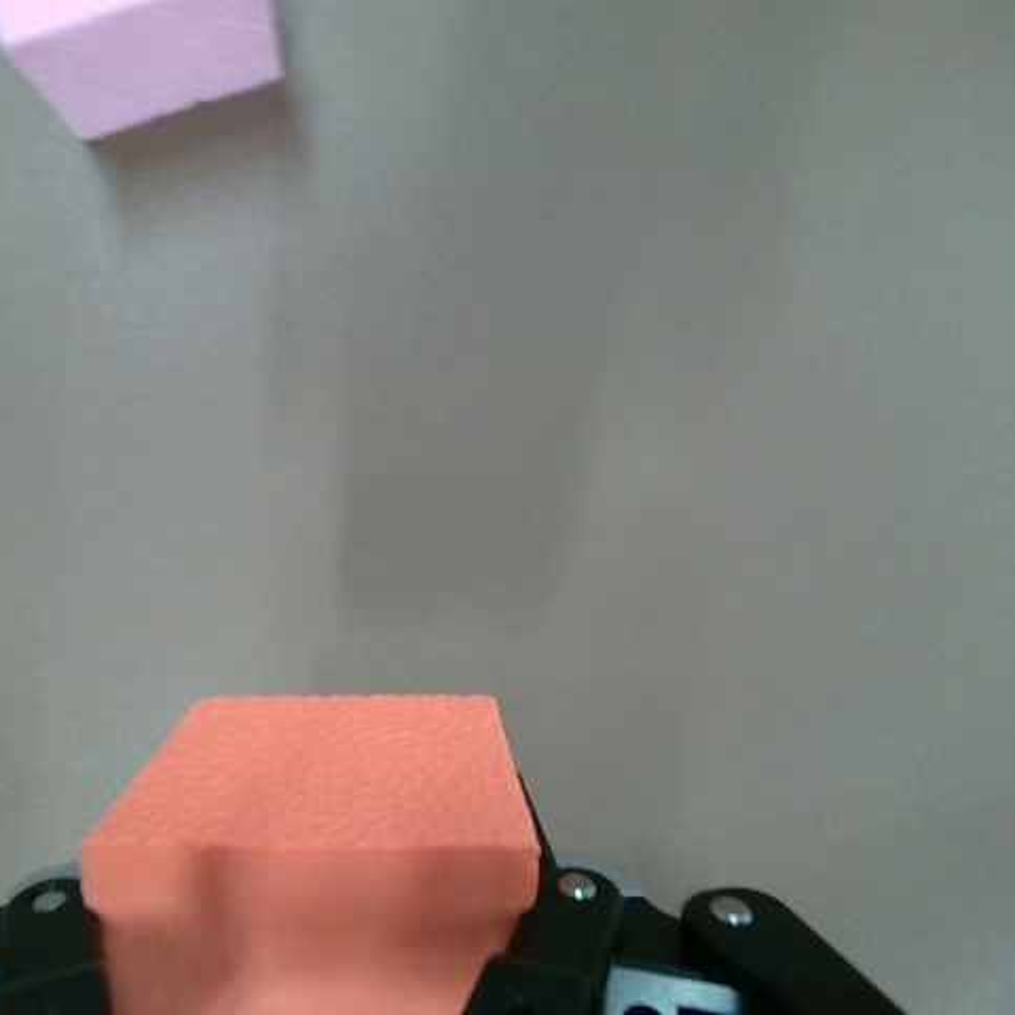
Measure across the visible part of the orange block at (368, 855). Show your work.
Real size ≈ 6.0 cm
Endpoints: (83, 855), (538, 855)
Size in the image = 538 - 83 = 455 px
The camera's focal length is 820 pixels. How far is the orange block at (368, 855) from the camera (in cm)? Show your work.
Distance = focal length * real size / size in the image = 820 * 6.0 / 455 = 10.8 cm
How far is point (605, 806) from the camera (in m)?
0.27
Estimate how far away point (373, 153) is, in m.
0.23
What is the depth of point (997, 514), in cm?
26.2
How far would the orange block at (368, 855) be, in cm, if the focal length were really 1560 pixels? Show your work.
Distance = focal length * real size / size in the image = 1560 * 6.0 / 455 = 20.6 cm
